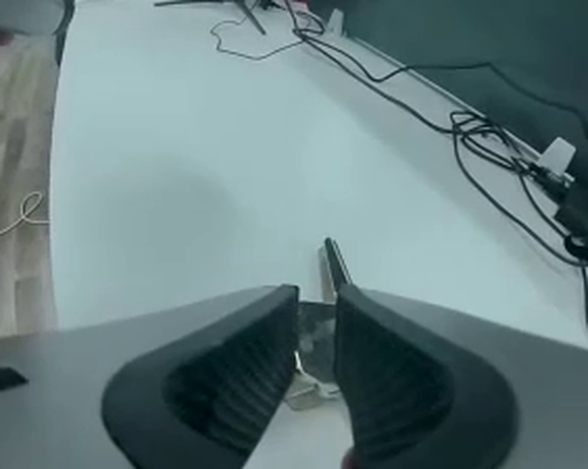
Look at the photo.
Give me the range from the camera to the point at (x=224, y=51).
About 48.6 cm.
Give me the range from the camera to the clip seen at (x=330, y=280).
About 25.7 cm.
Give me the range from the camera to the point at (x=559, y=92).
About 30.9 cm.
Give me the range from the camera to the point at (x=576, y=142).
About 32.2 cm.
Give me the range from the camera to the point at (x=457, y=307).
About 25.1 cm.
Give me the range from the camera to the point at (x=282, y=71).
About 46.4 cm.
